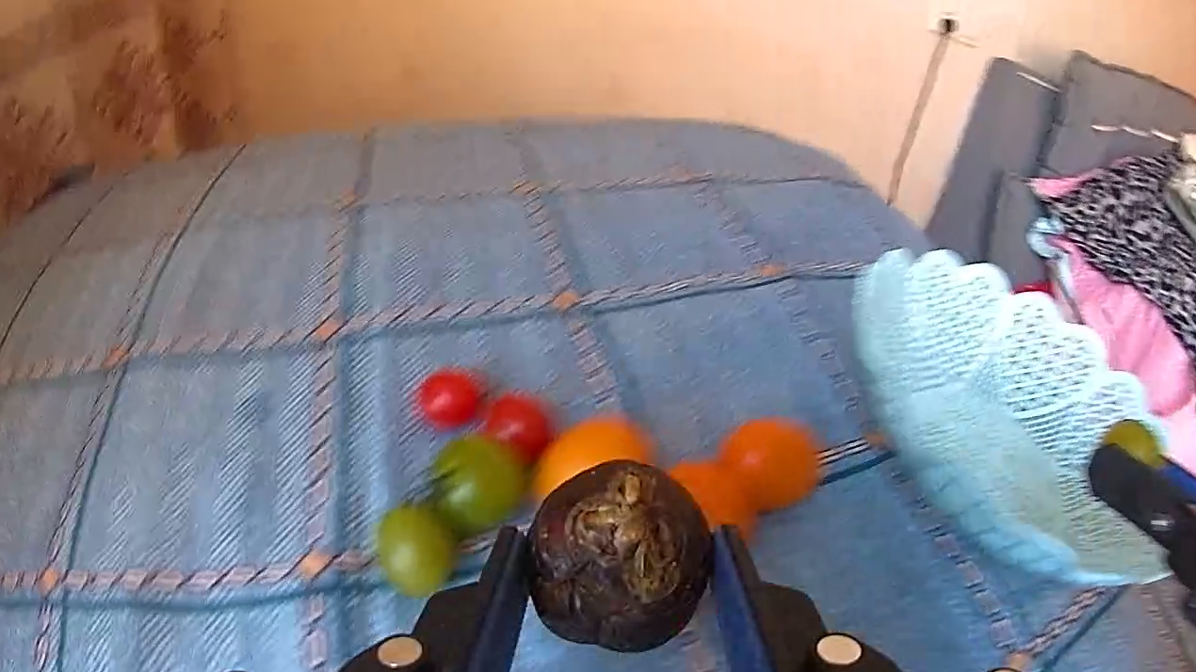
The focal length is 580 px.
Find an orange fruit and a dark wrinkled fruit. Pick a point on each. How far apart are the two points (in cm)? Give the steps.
Orange fruit: pixel (768, 453), depth ≈ 22.4 cm
Dark wrinkled fruit: pixel (617, 537), depth ≈ 10.9 cm
Difference in the image plane ≈ 6.0 cm
Depth difference = 22.4 - 10.9 = 11.5 cm
Total distance = sqrt(difference in the image plane^2 + depth difference^2) = sqrt(6.0^2 + 11.5^2) = 13.0 cm
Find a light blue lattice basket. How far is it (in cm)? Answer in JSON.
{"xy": [993, 397], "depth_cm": 30.1}
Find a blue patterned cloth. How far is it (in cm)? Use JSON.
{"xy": [146, 448], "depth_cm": 19.8}
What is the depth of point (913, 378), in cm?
29.2
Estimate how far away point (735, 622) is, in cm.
9.7
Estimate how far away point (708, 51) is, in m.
1.02
